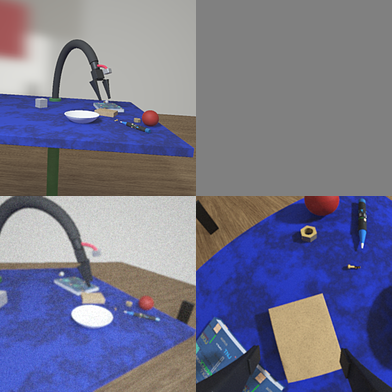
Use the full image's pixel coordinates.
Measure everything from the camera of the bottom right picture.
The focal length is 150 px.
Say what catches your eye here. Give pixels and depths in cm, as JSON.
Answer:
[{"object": "book", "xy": [217, 357], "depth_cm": 18.5}, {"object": "nut", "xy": [307, 231], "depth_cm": 24.5}, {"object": "bolt", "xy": [352, 267], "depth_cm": 21.3}, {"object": "box", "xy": [305, 338], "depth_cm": 17.5}, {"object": "marker", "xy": [362, 220], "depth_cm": 22.7}, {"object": "ball", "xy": [321, 199], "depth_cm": 20.6}]

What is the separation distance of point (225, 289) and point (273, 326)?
0.118 m

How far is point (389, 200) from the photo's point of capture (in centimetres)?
26.0

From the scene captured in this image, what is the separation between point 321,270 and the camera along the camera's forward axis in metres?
0.224

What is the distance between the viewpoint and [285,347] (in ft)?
0.575

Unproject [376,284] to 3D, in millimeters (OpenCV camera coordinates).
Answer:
(131, -15, 205)

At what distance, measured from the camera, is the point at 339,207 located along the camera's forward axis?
0.263 m

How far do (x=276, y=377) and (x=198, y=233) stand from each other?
1.979 meters

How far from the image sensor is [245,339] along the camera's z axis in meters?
0.208

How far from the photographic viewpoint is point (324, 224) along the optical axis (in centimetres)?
25.2

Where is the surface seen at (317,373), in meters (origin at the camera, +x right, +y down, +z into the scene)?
(0.027, 0.099, 0.160)

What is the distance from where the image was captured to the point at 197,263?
131.8 centimetres

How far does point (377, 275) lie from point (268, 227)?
0.221 m

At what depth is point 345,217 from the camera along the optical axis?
0.253 m
